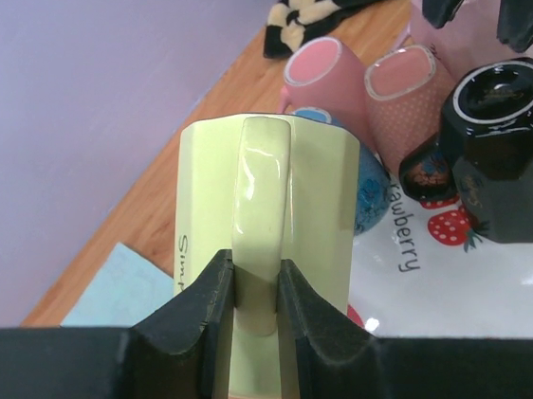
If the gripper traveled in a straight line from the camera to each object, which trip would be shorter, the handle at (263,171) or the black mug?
The handle.
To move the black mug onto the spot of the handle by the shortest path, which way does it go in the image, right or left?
Left.
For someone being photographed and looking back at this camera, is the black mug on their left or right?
Left.
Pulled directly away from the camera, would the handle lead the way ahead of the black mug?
No.
